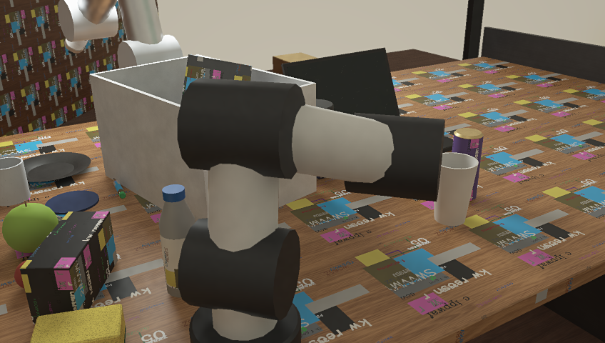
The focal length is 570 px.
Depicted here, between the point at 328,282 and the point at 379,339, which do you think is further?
the point at 328,282

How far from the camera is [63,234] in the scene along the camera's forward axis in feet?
2.632

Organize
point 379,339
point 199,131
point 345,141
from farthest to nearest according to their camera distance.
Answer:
point 379,339, point 345,141, point 199,131

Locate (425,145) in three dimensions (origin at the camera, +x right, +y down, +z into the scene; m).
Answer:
(0.147, -0.031, 0.680)

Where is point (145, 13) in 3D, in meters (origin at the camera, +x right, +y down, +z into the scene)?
(-0.363, -0.364, 1.309)

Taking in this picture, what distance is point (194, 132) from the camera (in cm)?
60.6

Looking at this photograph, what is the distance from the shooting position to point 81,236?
2.612ft

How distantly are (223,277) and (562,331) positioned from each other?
1912mm

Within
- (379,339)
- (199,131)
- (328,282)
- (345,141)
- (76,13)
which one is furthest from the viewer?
(76,13)

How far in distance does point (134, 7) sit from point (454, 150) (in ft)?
2.582

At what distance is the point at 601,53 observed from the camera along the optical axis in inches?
73.11

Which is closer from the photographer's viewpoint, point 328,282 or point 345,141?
point 345,141

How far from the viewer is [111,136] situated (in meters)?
1.141

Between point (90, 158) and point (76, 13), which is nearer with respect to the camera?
point (90, 158)

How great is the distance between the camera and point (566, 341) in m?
2.089

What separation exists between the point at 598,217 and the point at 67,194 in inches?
39.52

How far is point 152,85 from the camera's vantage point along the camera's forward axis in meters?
1.232

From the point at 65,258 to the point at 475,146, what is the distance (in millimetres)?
705

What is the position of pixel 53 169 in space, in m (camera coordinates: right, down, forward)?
(-0.544, -0.004, 1.243)

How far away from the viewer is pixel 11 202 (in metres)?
1.090

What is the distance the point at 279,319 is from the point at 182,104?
0.867 ft

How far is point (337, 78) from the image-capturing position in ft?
4.611

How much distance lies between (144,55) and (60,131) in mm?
370
